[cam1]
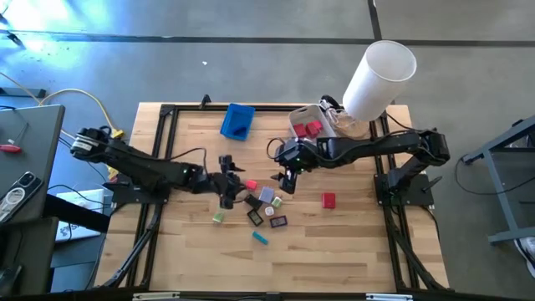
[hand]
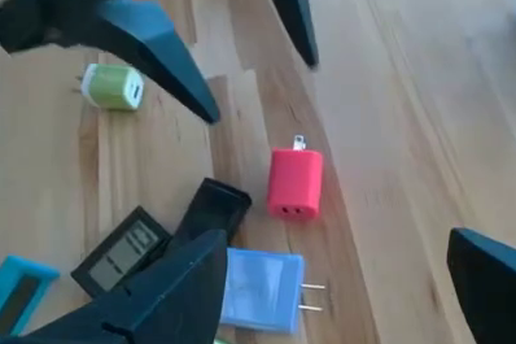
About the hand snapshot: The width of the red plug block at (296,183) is 35 mm.
